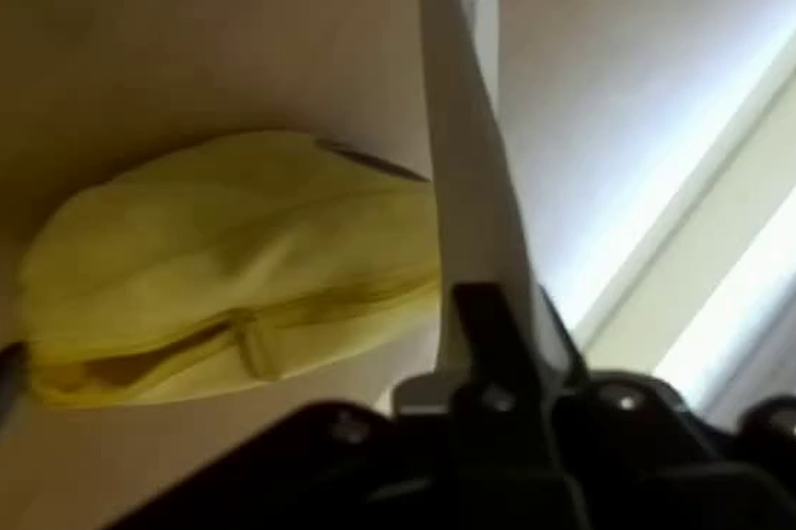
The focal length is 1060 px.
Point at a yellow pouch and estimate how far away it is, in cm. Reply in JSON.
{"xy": [228, 267], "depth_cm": 32.2}
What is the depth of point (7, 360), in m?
0.267
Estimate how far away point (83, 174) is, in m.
0.348
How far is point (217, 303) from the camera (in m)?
0.318
